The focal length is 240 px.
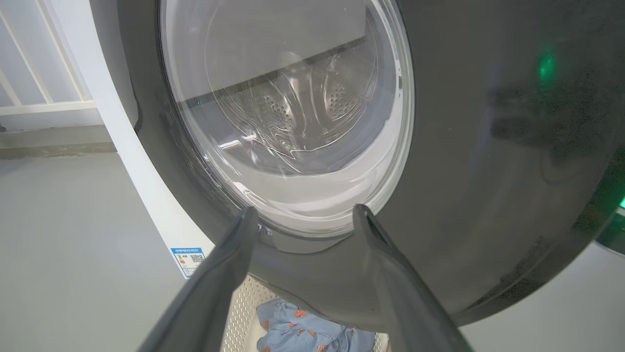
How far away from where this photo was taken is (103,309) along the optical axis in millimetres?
526

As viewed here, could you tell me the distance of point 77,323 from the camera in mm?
495

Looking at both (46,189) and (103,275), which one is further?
(46,189)

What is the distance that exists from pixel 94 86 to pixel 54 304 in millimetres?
568

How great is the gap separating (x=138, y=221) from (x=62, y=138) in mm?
971

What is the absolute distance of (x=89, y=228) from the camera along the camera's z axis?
0.751 meters

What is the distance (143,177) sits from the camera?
405 mm

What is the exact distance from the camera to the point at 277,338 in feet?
1.368

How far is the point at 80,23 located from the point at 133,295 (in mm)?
566

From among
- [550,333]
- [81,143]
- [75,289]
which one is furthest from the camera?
[81,143]

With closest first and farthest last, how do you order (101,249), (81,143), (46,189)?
(101,249)
(46,189)
(81,143)

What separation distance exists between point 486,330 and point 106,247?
980mm

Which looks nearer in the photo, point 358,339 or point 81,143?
point 358,339

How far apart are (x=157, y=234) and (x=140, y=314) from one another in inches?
9.97

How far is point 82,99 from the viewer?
1.153 m

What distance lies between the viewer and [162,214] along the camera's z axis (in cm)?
45.1

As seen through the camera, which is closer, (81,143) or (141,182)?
(141,182)

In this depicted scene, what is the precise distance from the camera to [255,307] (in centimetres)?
50.8

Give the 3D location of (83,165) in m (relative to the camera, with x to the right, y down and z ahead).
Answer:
(-1.076, -0.036, 1.085)

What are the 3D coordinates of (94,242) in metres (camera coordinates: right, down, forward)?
(-0.654, 0.205, 0.697)

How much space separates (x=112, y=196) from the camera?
89.4 cm

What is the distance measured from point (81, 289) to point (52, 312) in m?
0.068

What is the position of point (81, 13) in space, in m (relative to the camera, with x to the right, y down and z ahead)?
(-0.291, -0.201, 0.279)
